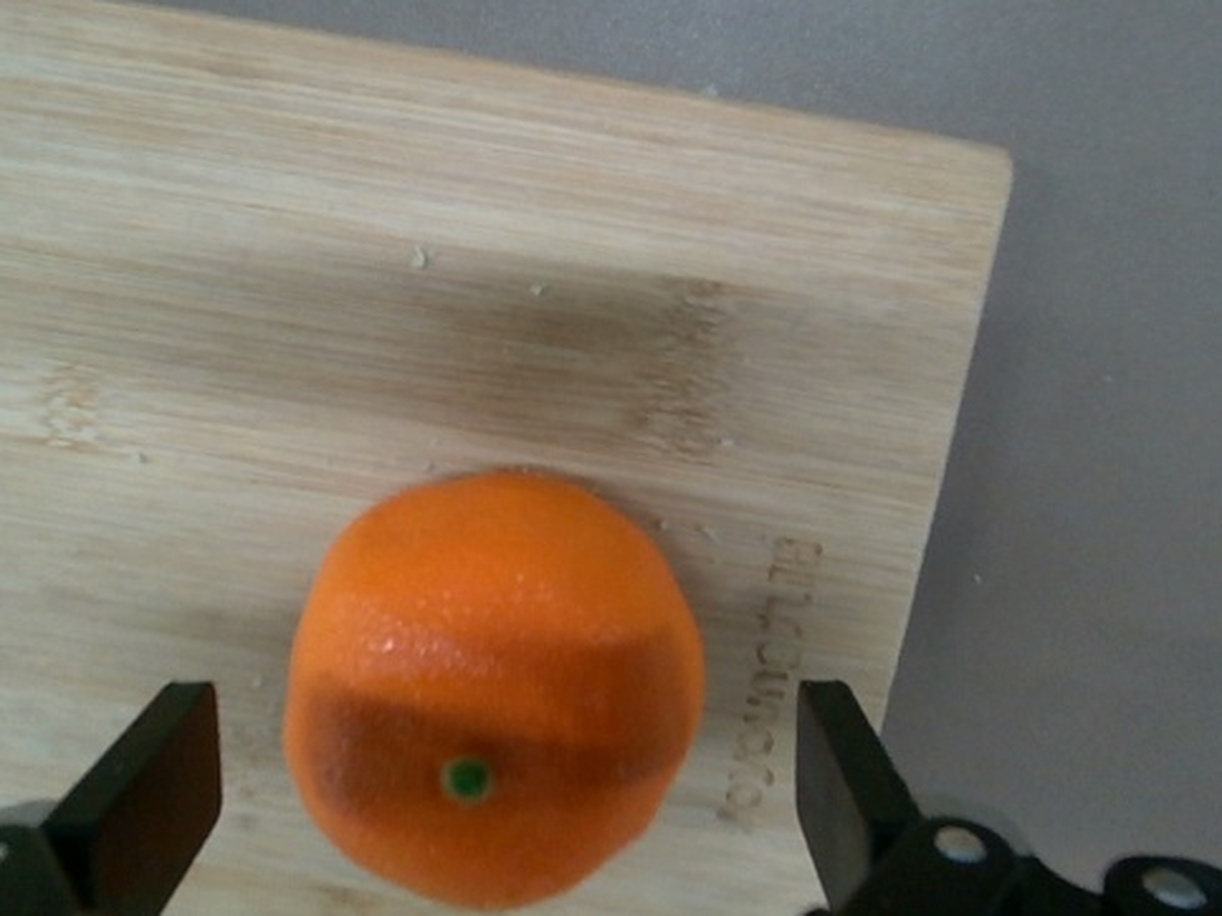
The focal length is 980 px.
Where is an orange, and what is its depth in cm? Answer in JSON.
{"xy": [499, 687], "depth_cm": 15.1}
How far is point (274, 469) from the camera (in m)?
0.202
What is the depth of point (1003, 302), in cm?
20.6
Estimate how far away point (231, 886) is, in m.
0.219
